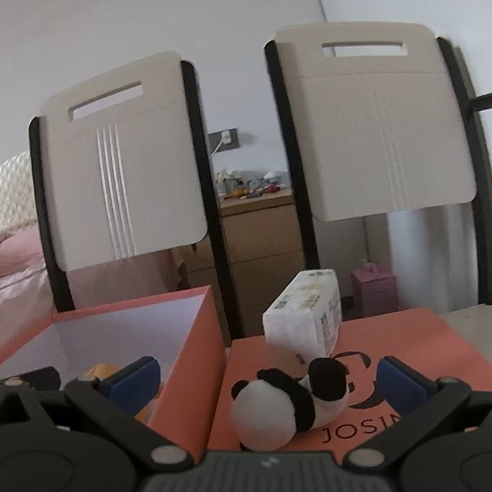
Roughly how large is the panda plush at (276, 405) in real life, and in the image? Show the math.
Actual span ~ 10.4 cm
Endpoints: (233, 427), (347, 370)
Span in pixels = sqrt((347 - 233)**2 + (427 - 370)**2) = 127 px
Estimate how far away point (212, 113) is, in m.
1.27
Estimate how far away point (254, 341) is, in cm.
48.1
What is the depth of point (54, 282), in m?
0.53
